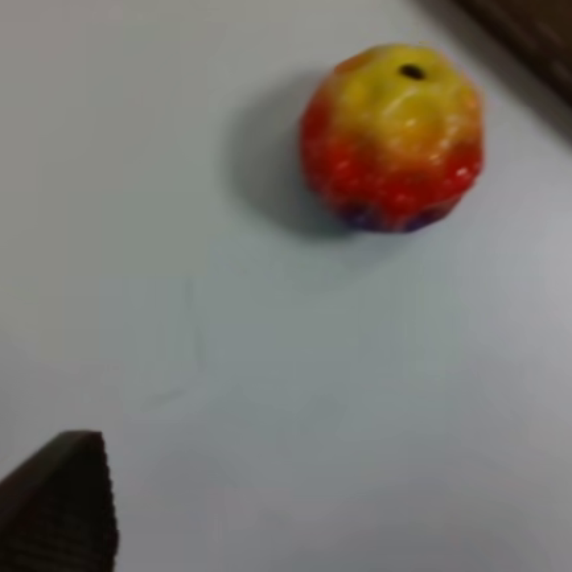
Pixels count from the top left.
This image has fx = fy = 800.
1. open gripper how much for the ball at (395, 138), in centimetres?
About 6.7 centimetres, judging by the image.
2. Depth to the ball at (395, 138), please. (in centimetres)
About 26.9 centimetres.
